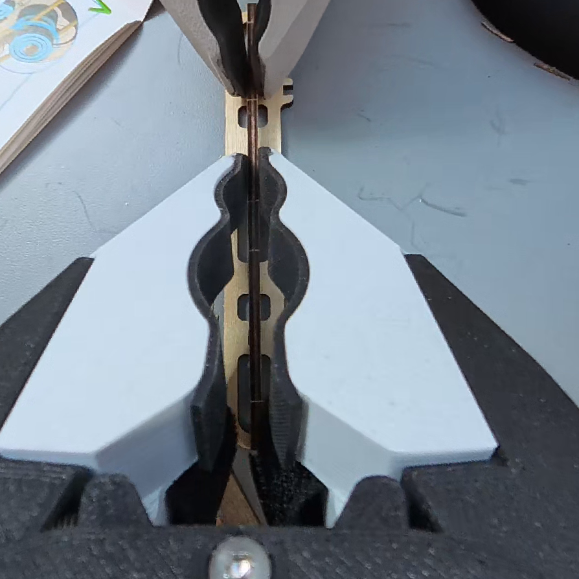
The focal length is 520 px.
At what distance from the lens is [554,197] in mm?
150

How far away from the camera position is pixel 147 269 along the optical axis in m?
0.092

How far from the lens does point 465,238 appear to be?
0.492 feet

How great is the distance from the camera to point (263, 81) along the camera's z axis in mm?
136

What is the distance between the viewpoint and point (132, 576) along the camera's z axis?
0.178ft

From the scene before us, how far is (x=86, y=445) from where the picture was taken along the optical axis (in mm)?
68

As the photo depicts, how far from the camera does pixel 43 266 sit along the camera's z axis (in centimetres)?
15.3

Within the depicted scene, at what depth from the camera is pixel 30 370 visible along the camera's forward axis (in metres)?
0.075

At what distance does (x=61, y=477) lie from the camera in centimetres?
6.5
